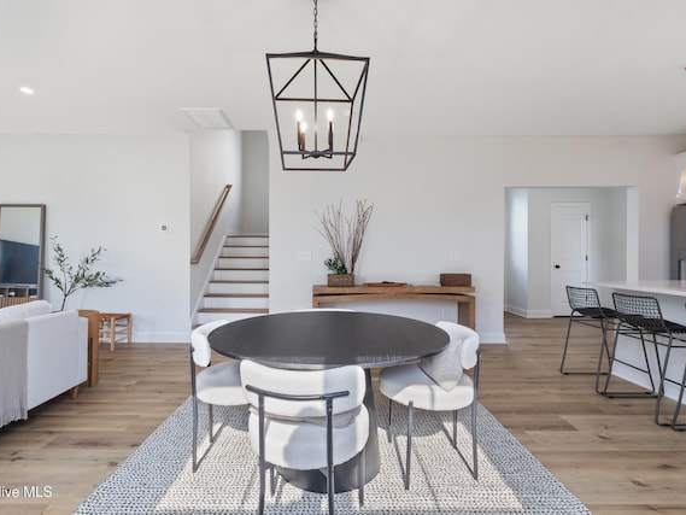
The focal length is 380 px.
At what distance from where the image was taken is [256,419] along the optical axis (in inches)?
59.9

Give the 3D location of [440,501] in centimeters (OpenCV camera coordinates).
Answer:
(45, 113, 178)

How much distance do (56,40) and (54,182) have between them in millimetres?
2768

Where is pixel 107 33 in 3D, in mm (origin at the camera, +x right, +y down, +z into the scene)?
(-1584, -1509, 2509)

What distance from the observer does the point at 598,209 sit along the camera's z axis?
6.95 m

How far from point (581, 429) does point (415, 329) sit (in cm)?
142

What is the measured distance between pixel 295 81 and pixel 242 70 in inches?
18.1

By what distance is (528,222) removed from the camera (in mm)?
6913

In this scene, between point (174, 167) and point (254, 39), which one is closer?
point (254, 39)

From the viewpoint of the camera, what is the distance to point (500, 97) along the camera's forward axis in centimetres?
368

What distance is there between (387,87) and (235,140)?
16.3 ft

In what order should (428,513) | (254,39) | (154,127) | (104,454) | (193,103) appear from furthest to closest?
(154,127) → (193,103) → (254,39) → (104,454) → (428,513)

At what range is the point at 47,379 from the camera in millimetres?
2590

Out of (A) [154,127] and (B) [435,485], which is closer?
(B) [435,485]

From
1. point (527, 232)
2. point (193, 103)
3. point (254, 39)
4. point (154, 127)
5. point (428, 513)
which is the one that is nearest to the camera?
point (428, 513)

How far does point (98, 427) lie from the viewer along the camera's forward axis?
8.07ft

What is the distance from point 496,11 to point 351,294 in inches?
116

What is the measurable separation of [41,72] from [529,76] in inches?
160

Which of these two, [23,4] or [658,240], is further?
[658,240]

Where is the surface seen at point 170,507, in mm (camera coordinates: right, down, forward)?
(-777, 1122, 1687)

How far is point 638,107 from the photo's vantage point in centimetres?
400

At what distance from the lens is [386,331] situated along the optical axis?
2.09m

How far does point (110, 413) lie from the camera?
2.68 metres
